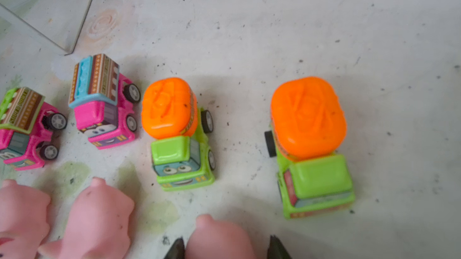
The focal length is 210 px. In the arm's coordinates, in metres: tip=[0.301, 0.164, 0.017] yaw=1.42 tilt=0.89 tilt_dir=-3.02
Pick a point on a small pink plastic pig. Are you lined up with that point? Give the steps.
Small pink plastic pig: pixel (90, 251)
Going straight down, the gripper lands at: (224, 250)
Offset right in the picture ~ -0.063 m
Offset up in the picture ~ -0.002 m
Picture right, in the arm's axes = (cos(yaw), sin(yaw)) = (cos(1.42), sin(1.42)) = (0.150, 0.989)
Picture up, in the arm's axes = (-sin(yaw), cos(yaw)) = (-0.989, 0.150)
Move = offset right * picture right + offset up * picture up = -0.063 * (0.150, 0.989) + (-0.002) * (-0.989, 0.150) = (-0.007, -0.063) m
Goal = tip + move = (0.301, 0.164) + (-0.007, -0.063) = (0.294, 0.101) m
Length of the move = sqrt((-0.007)**2 + (-0.063)**2) = 0.063 m
Lined up (within 0.02 m)? 0.063 >= 0.02, so no
